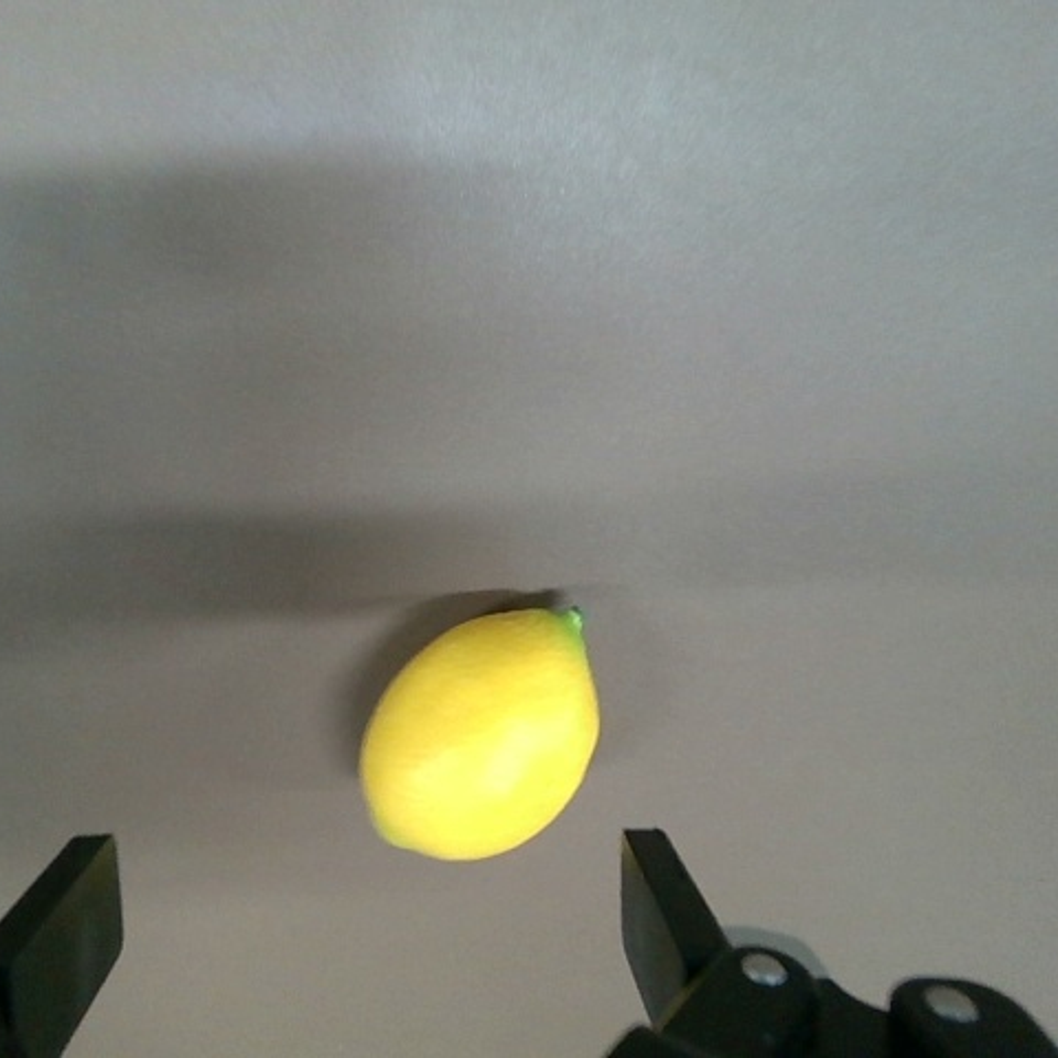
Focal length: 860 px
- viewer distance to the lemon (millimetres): 218
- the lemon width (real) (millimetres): 65
